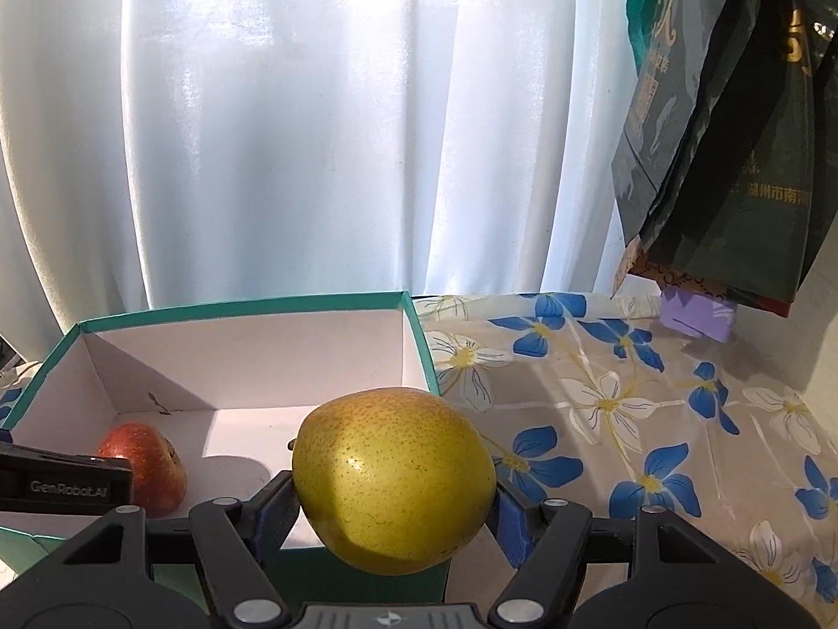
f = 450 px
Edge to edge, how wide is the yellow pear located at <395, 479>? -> 52 mm
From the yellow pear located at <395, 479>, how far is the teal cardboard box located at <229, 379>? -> 290 mm
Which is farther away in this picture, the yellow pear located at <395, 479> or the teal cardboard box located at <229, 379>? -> The teal cardboard box
